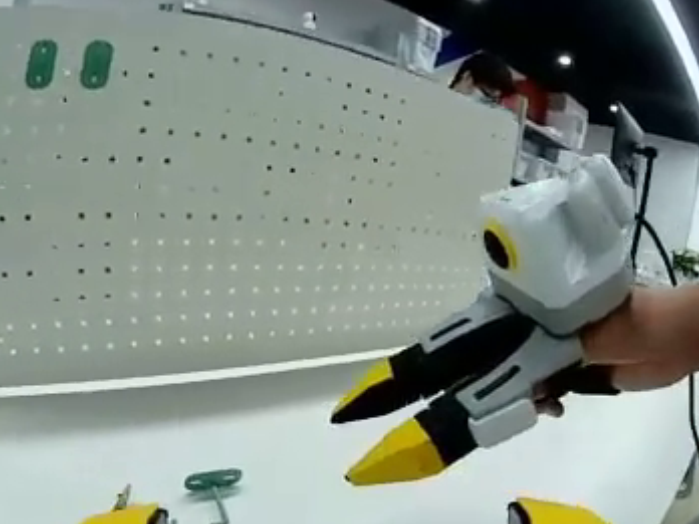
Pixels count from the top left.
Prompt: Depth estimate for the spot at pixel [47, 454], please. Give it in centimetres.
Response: approximately 25.3 centimeters

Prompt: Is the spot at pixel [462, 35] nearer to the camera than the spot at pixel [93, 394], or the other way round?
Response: the spot at pixel [93, 394]

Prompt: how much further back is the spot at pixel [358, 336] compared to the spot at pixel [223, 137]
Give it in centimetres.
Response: approximately 15.7 centimeters

